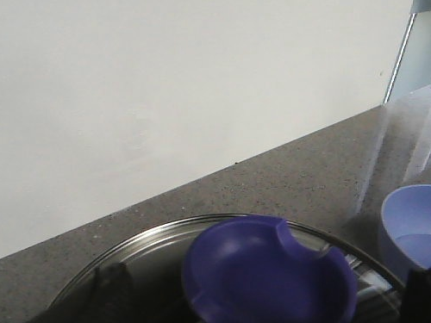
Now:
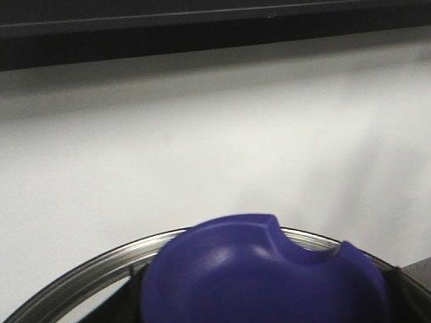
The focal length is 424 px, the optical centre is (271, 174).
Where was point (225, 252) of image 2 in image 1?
moved
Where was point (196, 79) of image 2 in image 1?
out of view
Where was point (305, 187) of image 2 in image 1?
out of view
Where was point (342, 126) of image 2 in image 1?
[10, 7]
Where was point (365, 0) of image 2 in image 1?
out of view
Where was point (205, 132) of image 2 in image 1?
out of view
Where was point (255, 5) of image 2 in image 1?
out of view
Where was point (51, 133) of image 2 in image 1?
out of view
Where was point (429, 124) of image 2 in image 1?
[157, 22]
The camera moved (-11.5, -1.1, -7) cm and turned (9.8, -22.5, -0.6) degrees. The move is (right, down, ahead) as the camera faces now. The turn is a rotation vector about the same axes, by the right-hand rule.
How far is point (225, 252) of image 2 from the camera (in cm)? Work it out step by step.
In image 1: it moved, so can't triangulate
Depth by eye ≈ 11.8 cm
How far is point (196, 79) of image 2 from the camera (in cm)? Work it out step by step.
In image 1: out of view, so can't triangulate
Depth by eye ≈ 33.0 cm
